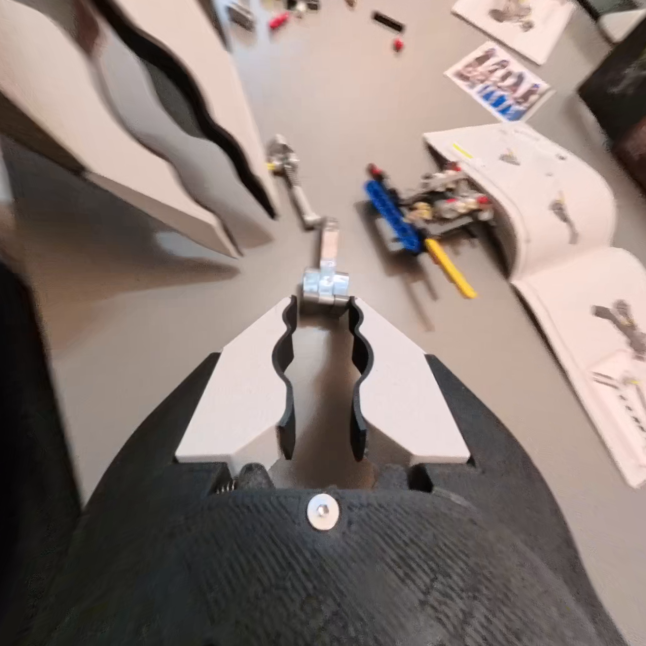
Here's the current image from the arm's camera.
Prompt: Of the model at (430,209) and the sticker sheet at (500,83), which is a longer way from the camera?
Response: The sticker sheet

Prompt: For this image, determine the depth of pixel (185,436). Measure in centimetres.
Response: 6.7 cm

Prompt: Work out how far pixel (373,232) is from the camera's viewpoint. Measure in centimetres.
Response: 18.0 cm

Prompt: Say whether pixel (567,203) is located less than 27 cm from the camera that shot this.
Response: Yes

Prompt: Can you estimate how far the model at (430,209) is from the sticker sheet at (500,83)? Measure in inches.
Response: 7.4 in

